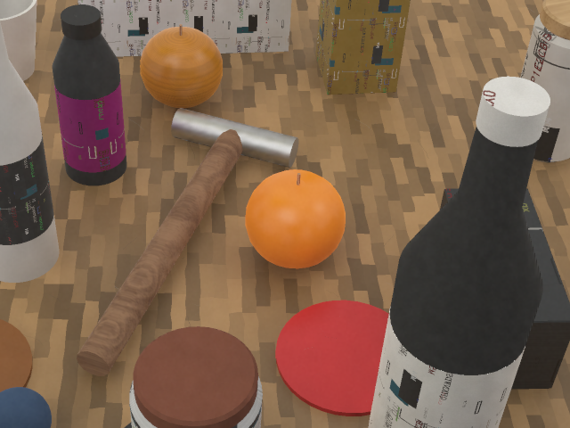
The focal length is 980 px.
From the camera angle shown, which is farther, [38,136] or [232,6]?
[232,6]

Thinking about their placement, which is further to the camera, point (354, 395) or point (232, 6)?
point (232, 6)

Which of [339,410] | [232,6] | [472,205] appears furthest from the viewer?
[232,6]

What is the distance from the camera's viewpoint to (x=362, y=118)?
0.917 m

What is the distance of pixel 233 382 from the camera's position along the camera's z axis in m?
0.556

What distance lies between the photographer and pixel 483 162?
0.448 meters

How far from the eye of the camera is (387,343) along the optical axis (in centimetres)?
54.3

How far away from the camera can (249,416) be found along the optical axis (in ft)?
1.838

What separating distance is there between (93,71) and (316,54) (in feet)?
0.967

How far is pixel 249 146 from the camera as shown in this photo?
0.849 m

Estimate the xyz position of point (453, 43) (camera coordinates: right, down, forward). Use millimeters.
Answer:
(176, -178, 1020)

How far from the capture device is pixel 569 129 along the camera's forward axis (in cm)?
85.1

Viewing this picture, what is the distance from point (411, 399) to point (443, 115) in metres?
0.442

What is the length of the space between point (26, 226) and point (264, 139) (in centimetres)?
23.0

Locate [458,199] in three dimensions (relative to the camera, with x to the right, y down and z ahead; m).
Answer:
(0.084, -0.007, 0.475)

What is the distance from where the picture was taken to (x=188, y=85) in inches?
34.29

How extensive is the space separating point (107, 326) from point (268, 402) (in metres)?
0.124

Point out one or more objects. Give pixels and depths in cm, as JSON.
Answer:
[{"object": "coaster", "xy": [333, 356], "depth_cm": 70.1}, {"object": "bottle", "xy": [89, 100], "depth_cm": 76.8}, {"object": "jar", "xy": [568, 69], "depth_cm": 80.8}]
